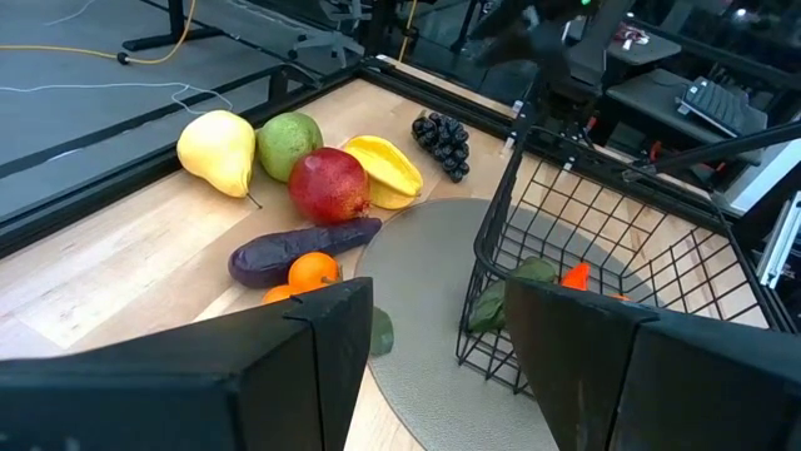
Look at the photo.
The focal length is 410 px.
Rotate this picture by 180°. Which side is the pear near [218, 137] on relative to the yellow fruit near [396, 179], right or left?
Right.
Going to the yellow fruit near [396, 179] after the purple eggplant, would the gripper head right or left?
Right.
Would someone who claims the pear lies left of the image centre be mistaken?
No.
